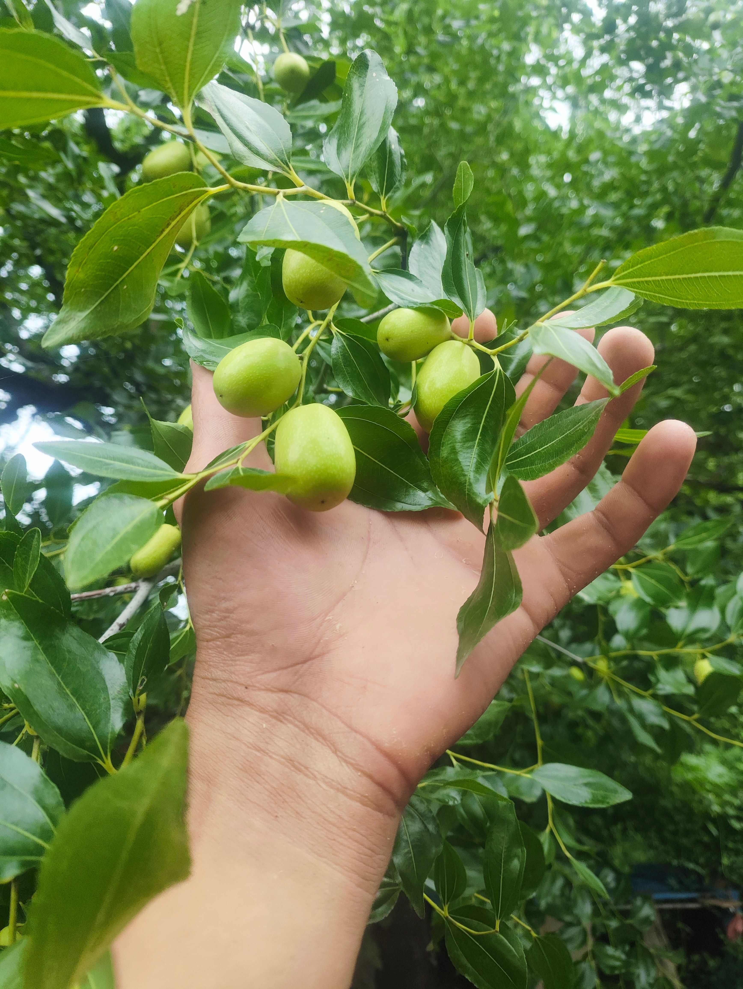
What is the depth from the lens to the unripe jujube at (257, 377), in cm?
20.7
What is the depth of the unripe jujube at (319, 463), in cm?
20.2
